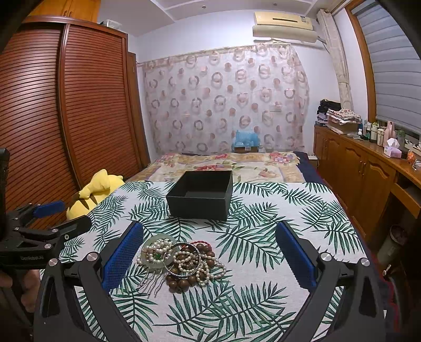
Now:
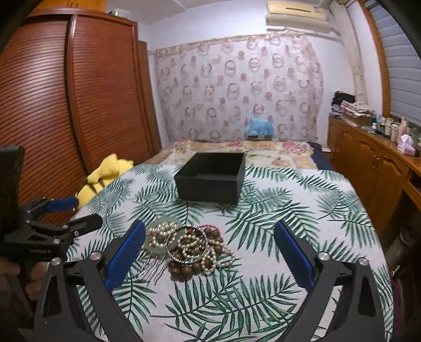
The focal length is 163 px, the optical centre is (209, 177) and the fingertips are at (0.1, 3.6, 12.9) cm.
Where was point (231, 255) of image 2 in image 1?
[223, 267]
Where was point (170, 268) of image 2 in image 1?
[168, 281]
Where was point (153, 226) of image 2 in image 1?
[149, 243]
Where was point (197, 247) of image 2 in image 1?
[191, 261]
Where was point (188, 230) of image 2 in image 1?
[181, 246]
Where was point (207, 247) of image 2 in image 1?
[200, 261]
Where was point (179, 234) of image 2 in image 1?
[174, 250]
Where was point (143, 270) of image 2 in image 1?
[143, 284]
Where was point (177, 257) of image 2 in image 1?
[174, 271]
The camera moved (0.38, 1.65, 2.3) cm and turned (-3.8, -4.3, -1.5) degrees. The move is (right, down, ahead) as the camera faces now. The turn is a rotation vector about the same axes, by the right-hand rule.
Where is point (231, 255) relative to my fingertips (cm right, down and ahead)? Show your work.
In image 1: (223, 267)
Lens distortion: too large to triangulate
Depth ≈ 21.3 cm
Right of the camera ≈ 3.1 cm
Down from the camera ≈ 11.2 cm
From the fingertips = (right, down, depth) − fingertips = (3.1, 11.2, 21.3) − (0.1, 3.6, 12.9) = (3.0, 7.6, 8.4) cm
If I closed now, would that point be between the fingertips? no
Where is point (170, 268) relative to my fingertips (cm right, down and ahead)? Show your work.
In image 1: (168, 281)
Lens distortion: too large to triangulate
Depth ≈ 19.7 cm
Right of the camera ≈ -5.5 cm
Down from the camera ≈ 12.7 cm
From the fingertips = (right, down, depth) − fingertips = (-5.5, 12.7, 19.7) − (0.1, 3.6, 12.9) = (-5.6, 9.1, 6.8) cm
If I closed now, would that point be between the fingertips? no
